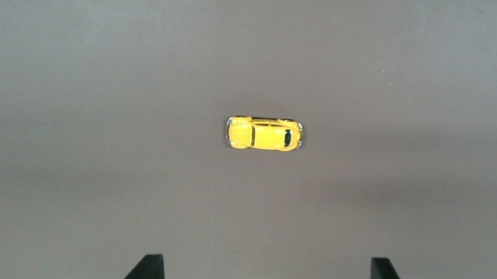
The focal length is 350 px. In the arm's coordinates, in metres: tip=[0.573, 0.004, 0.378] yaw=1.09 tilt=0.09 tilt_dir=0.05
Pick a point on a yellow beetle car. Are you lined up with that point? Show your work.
Yellow beetle car: at (259, 133)
Going straight down, the gripper lands at: (272, 132)
Gap right in the image ≈ -0.017 m
Gap up in the image ≈ -0.001 m
Image right, in the arm's axes = (cos(yaw), sin(yaw)) = (cos(1.09), sin(1.09)) = (0.462, 0.887)
Image up, in the arm's axes = (-sin(yaw), cos(yaw)) = (-0.887, 0.462)
Move = gap right × image right + gap up × image up = -0.017 × (0.462, 0.887) + (-0.001) × (-0.887, 0.462) = (-0.007, -0.016) m
Goal = tip + move = (0.573, 0.004) + (-0.007, -0.016) = (0.566, -0.012) m
Distance to move = √((-0.007)² + (-0.016)²) = 0.017 m
Lined up (within 0.02 m)? 0.017 < 0.02, so yes
